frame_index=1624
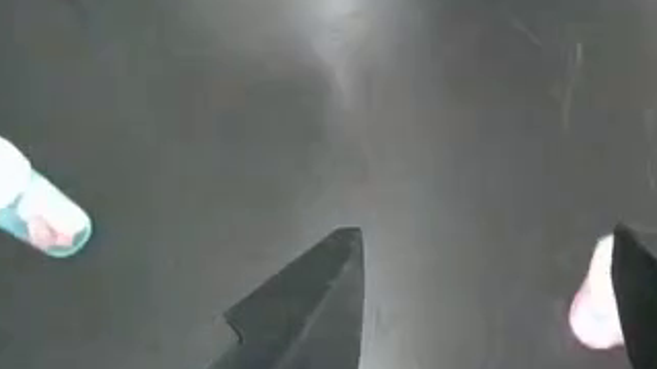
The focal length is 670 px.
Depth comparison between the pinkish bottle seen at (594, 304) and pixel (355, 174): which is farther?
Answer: pixel (355, 174)
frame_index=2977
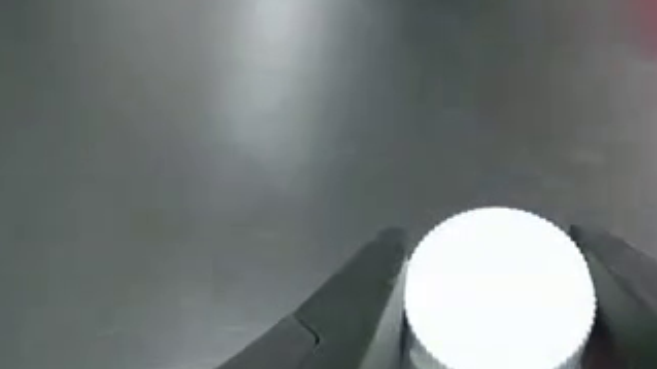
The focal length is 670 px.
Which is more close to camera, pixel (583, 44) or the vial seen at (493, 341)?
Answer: the vial seen at (493, 341)
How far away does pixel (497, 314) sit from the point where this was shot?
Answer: 0.087 metres
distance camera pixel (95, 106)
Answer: 0.274 metres
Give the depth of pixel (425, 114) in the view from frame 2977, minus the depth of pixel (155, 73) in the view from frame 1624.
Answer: -0.049 metres
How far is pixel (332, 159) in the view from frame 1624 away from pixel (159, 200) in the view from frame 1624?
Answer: 0.074 metres
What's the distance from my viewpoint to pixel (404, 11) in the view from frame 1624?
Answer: 0.322 metres
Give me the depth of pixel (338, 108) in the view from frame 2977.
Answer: 0.279 metres
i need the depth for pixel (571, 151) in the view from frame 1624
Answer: 0.278 metres
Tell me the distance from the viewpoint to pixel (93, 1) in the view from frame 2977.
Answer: 0.296 metres
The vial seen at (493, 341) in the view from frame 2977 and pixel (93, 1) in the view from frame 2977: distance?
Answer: 0.260 metres
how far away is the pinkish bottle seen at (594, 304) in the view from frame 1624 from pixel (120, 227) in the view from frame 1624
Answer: 0.192 metres
